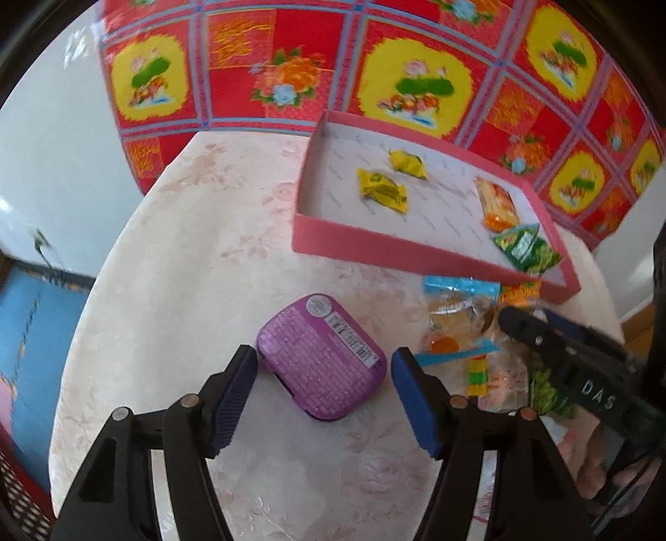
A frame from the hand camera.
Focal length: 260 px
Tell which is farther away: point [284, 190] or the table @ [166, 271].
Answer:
Point [284, 190] is further.
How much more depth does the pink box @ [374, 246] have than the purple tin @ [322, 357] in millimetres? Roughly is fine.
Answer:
Approximately 32 millimetres.
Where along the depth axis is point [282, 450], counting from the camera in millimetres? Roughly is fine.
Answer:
I'd say 101 millimetres.
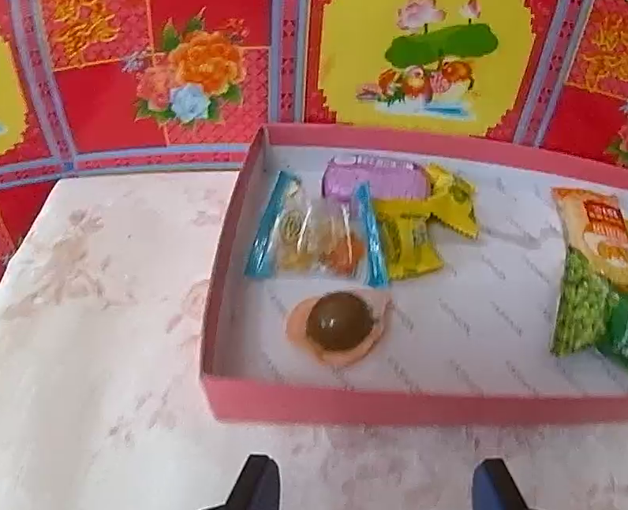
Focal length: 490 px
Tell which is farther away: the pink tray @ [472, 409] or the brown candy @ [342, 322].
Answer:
The brown candy is further.
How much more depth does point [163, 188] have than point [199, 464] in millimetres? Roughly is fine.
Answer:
Approximately 118 millimetres.
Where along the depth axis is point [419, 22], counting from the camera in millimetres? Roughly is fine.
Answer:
I'd say 232 millimetres.
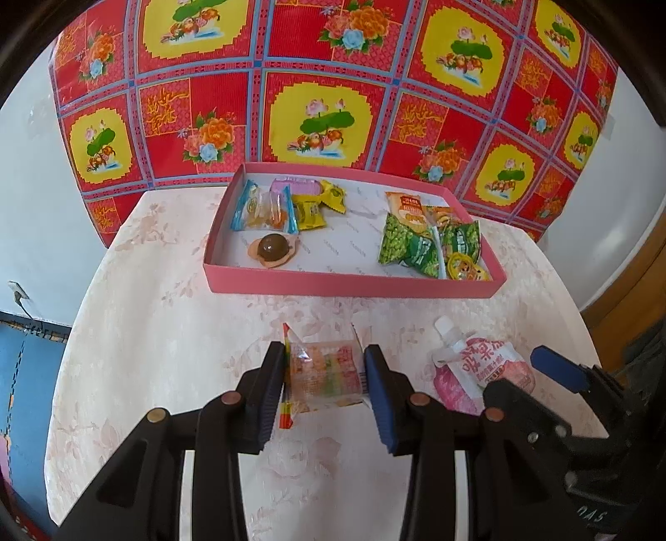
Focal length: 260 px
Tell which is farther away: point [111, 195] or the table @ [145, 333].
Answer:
Point [111, 195] is further.
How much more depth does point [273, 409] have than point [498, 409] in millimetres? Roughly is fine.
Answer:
Approximately 22 millimetres.
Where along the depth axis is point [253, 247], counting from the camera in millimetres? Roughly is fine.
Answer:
I'd say 221 millimetres.
